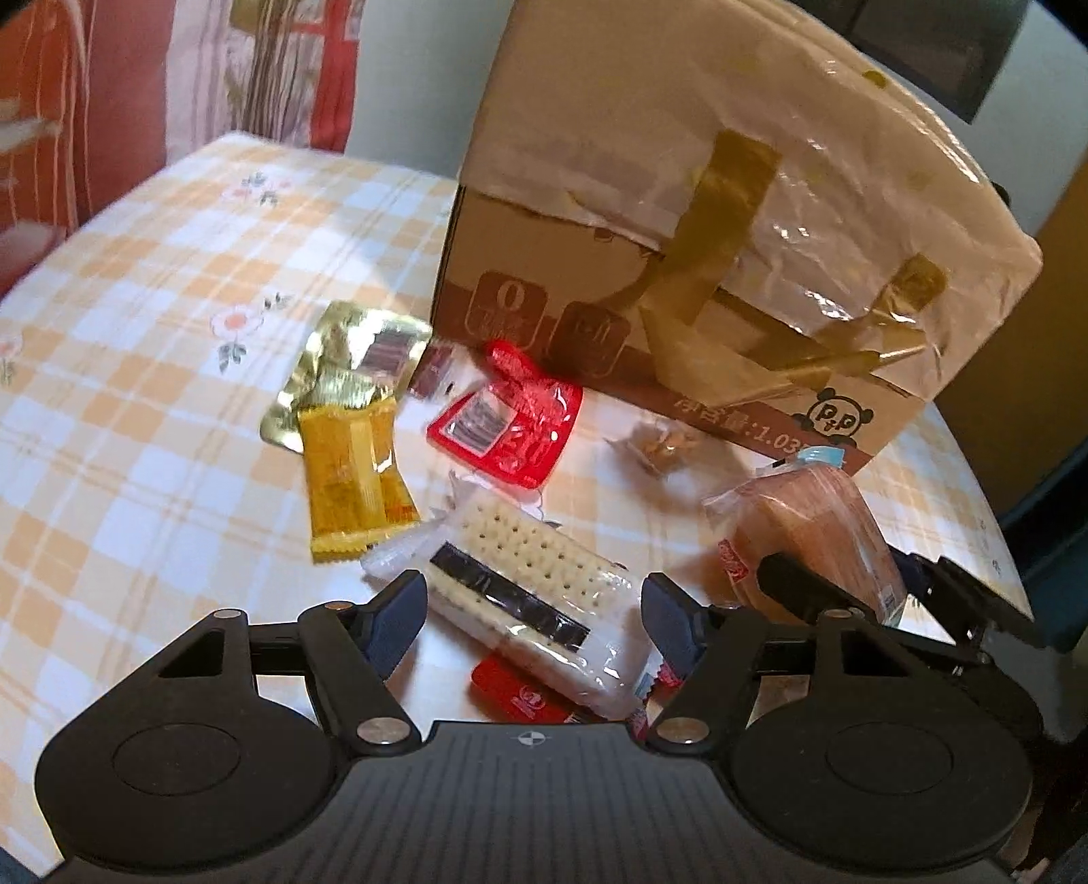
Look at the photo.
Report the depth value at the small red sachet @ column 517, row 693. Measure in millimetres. ~162 millimetres
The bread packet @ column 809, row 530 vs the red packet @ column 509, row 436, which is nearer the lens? the bread packet
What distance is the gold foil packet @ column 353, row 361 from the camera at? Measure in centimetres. ~22.9 centimetres
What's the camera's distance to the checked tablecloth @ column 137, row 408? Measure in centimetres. ~18.6 centimetres
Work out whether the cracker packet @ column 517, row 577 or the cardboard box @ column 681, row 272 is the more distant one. the cardboard box
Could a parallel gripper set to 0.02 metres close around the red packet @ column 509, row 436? no
